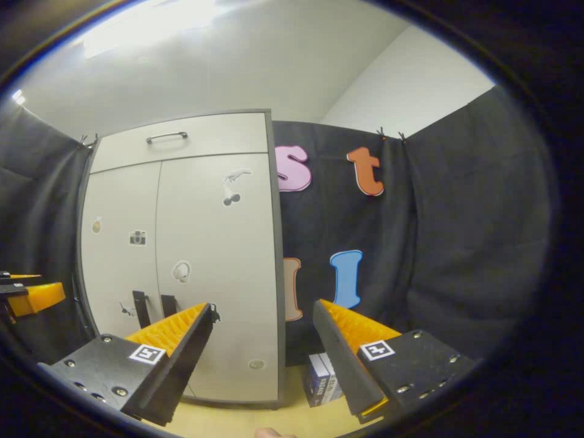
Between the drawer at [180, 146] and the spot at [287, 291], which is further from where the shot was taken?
The spot at [287, 291] sits farther back.
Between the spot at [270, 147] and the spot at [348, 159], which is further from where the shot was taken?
The spot at [348, 159] sits farther back.
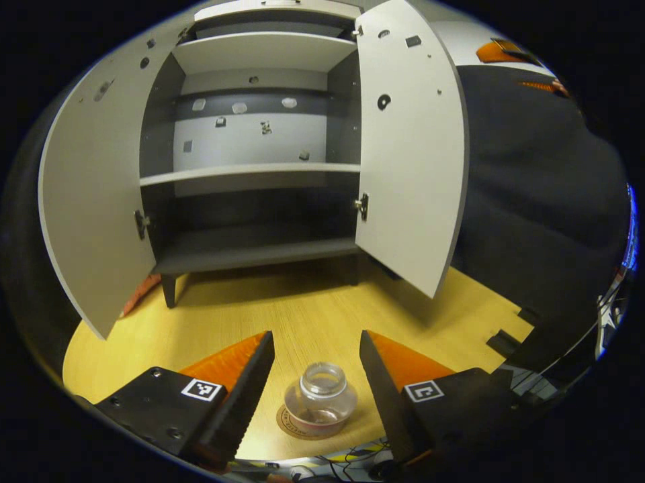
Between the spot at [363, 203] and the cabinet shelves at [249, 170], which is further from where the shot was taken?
The spot at [363, 203] sits farther back.
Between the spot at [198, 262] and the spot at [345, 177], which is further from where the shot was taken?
The spot at [345, 177] sits farther back.
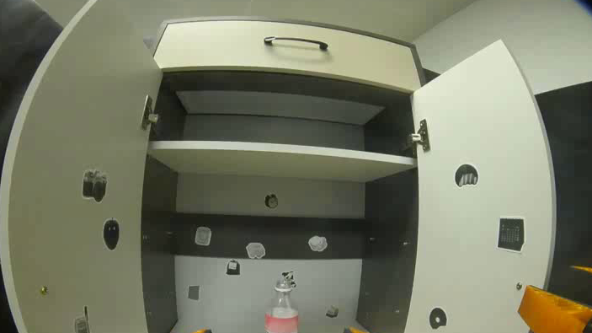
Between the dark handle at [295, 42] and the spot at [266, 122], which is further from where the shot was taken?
The spot at [266, 122] sits farther back.
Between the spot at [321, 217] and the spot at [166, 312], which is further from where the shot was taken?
The spot at [321, 217] sits farther back.
